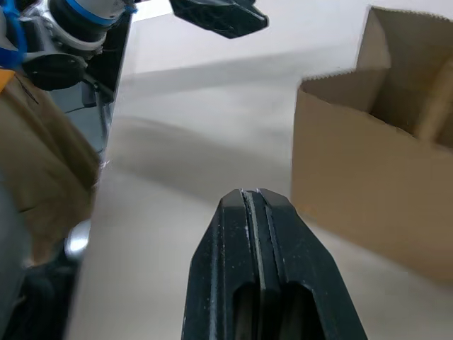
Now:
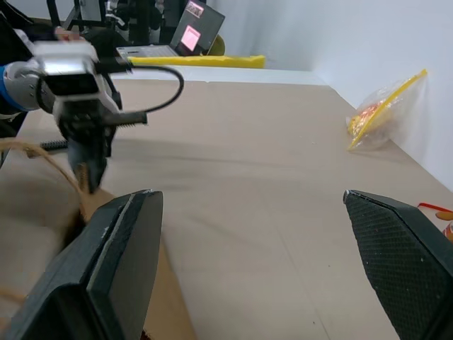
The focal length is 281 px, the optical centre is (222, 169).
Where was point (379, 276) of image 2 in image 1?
on the gripper
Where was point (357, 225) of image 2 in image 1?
on the gripper
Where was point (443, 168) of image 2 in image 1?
out of view
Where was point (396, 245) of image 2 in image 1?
on the gripper
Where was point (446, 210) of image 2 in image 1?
out of view
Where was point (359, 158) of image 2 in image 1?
out of view
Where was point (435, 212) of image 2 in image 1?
out of view
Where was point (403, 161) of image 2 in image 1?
out of view
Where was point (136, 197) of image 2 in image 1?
on the gripper
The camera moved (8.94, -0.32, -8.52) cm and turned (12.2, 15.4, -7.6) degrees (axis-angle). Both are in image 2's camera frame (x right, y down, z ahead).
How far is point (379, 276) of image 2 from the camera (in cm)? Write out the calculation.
Match in image 1: it moves with the camera, so can't triangulate
Depth: about 8.2 cm
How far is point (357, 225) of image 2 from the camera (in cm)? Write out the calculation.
Match in image 1: it moves with the camera, so can't triangulate
Depth: about 9.5 cm
